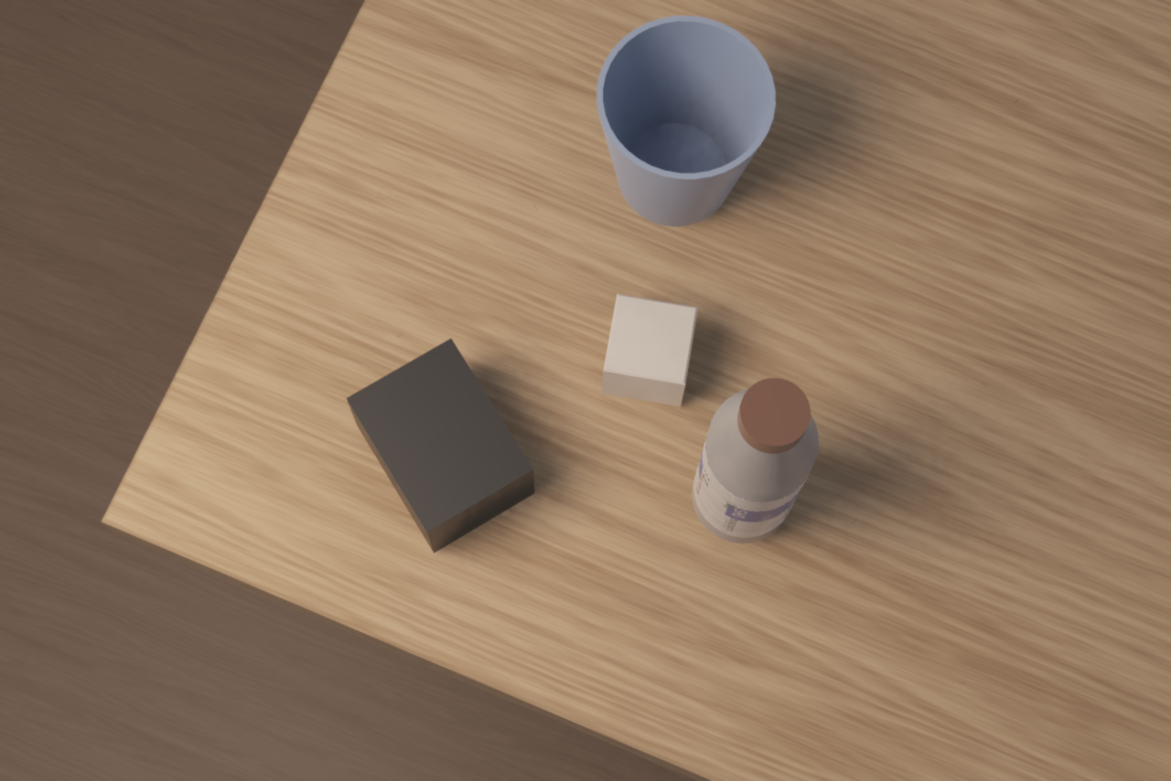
[request] In the real world, how long is the block @ [443, 444]? Tell me briefly.
[reply] Approximately 8.6 centimetres.
[request] The block @ [443, 444] — depth? Tell me briefly.
[reply] The camera is 88.4 centimetres from the block @ [443, 444].
[request] Hey, which is nearer the camera, the cup @ [683, 115] or the bottle @ [755, 461]? Tell me briefly.
[reply] The nearer one is the bottle.
[request] I'm curious how wide the cube @ [649, 350] is. Tell me briefly.
[reply] That'd be about 4.0 centimetres.
